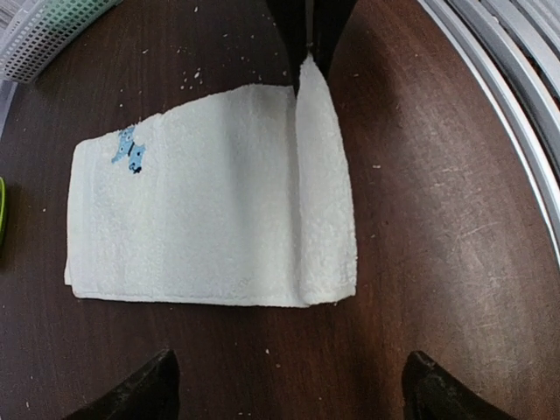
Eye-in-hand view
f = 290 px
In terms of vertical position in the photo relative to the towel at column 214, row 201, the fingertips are further down.
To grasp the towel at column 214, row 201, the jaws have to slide left.
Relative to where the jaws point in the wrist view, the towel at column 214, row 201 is 2.5 centimeters up.
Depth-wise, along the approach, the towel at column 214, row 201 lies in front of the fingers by 9.9 centimeters.
